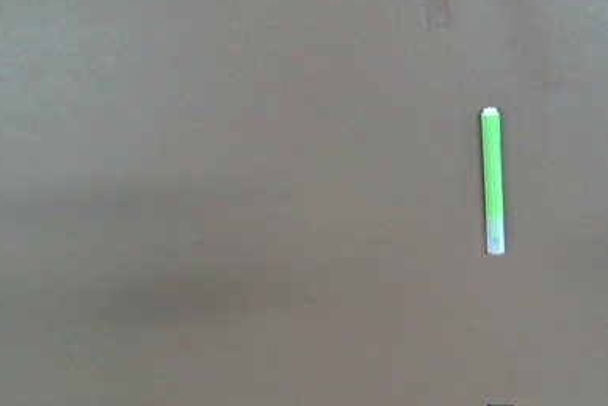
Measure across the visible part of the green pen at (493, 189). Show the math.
Physical size: about 13.5 cm
Opposite edges: (490, 107), (497, 254)
Apparent size = sqrt((497 - 490)^2 + (254 - 107)^2) = 147 px
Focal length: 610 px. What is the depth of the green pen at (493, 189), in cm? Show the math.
Depth = focal length * physical size / apparent size = 610 * 13.5 / 147 = 56.0 cm
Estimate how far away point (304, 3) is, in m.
0.534
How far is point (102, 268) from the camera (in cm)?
58.3
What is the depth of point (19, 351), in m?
0.602
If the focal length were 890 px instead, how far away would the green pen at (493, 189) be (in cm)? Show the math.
Depth = focal length * physical size / apparent size = 890 * 13.5 / 147 = 81.7 cm
